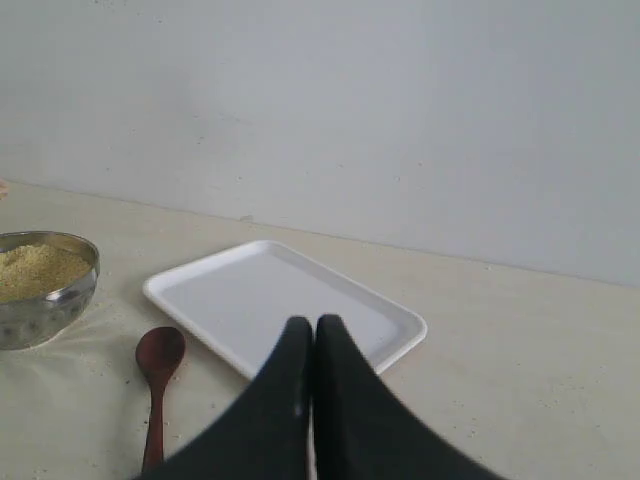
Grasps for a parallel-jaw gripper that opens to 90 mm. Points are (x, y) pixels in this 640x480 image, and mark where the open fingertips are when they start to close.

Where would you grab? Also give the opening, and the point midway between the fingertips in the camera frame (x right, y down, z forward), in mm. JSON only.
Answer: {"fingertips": [[123, 354], [194, 360]], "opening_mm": 62, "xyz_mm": [-139, 121, 435]}

